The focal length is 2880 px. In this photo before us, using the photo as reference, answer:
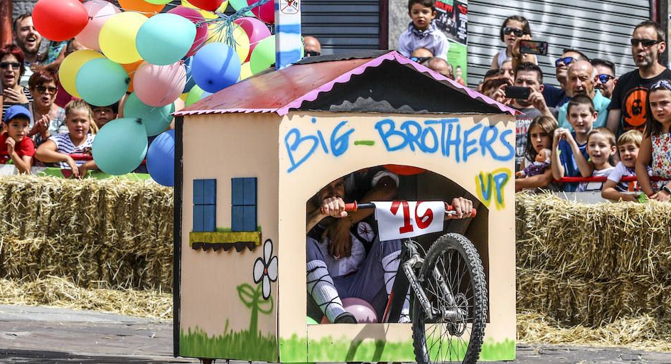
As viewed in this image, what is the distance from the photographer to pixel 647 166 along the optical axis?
21936mm

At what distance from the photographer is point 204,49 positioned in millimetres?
16650

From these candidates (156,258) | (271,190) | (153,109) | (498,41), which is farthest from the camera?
(498,41)

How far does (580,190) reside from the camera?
23.3m

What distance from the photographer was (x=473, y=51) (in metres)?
33.1

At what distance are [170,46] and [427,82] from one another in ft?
5.83

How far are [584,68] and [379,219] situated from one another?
417 inches

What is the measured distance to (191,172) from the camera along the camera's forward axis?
1587 centimetres

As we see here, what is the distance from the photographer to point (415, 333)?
14681 mm

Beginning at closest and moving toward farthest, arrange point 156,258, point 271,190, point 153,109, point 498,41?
point 271,190 → point 153,109 → point 156,258 → point 498,41

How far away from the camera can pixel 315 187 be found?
14.6 metres

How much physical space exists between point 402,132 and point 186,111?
1.38m

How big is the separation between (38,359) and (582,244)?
517cm

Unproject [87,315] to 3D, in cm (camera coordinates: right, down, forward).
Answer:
(-195, 104, 2256)

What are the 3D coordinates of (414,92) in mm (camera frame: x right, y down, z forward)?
(418, -474, 15300)

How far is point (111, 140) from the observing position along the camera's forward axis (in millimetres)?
17296

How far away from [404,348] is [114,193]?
921cm

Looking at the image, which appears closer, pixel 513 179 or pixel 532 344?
pixel 513 179

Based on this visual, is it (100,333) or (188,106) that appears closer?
(188,106)

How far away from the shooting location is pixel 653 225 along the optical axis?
1977 centimetres

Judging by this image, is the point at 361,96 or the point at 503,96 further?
the point at 503,96

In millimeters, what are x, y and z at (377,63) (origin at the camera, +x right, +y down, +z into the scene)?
(222, -620, 15080)

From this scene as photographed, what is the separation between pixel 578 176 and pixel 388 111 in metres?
8.54
